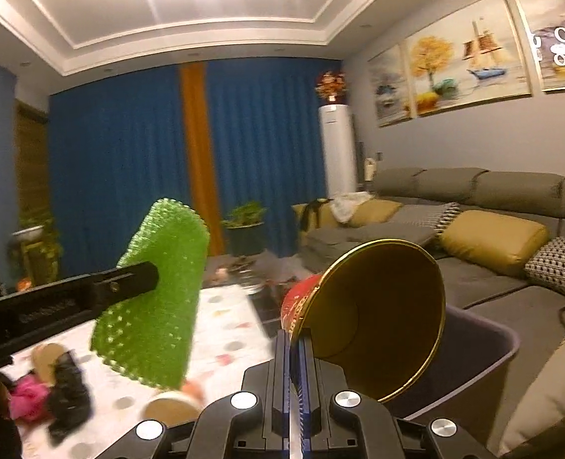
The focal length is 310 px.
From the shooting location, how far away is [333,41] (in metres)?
2.931

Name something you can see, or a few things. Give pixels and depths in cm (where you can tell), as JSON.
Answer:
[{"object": "dark grey bin", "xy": [484, 363]}, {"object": "red paper cup", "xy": [374, 318], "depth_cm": 15.8}]

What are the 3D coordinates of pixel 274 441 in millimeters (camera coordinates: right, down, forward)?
(-3, 53, 64)

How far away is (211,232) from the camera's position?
10.897ft

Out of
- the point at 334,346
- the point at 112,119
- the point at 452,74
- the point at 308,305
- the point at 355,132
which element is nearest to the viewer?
the point at 308,305

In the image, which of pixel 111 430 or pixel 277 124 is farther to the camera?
pixel 277 124

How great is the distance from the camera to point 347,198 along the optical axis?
2798 mm

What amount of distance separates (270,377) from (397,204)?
2.453 meters

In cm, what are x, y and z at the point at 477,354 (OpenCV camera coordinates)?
(22.2, 13.6, 27.7)

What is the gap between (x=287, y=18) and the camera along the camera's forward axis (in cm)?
271.4

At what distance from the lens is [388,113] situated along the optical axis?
2.817 m

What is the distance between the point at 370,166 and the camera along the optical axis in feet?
10.792

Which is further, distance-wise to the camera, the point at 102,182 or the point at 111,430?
the point at 102,182

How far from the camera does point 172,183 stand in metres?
3.171

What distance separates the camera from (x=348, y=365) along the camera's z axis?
151 millimetres

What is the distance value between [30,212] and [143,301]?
2715 millimetres

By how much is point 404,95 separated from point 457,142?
780mm

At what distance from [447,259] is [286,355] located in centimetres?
169.7
